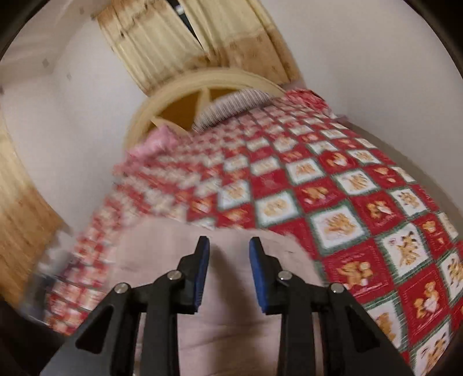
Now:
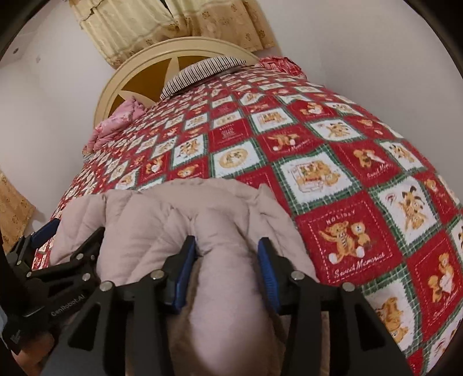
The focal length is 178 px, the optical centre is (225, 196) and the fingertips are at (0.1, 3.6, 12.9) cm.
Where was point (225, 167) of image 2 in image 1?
[269, 216]
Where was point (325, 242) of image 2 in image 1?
[340, 276]
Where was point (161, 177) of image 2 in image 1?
[211, 217]
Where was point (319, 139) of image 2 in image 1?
[342, 194]
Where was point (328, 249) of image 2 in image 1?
[342, 281]
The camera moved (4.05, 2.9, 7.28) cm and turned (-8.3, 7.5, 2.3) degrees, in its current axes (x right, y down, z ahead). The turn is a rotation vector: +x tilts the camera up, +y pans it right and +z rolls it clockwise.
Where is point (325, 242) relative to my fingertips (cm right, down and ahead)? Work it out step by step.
In image 1: (340, 276)
Lens distortion: too large to triangulate
Depth: about 13.5 cm
Right of the camera: about 8.8 cm
Down from the camera: about 4.0 cm
Offset = (right, down, depth) - fingertips = (8.8, 4.0, 13.5) - (0.1, 3.6, 12.9) = (8.7, 0.4, 0.6) cm
Between the fingers? no
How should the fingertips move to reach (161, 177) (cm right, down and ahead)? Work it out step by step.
In image 1: (211, 217)
Lens distortion: too large to triangulate
Depth: about 33.6 cm
Right of the camera: about -12.7 cm
Down from the camera: about -3.9 cm
Offset = (right, down, depth) - fingertips = (-12.7, -3.9, 33.6) - (0.1, 3.6, 12.9) = (-12.8, -7.5, 20.7) cm
Between the fingers? no
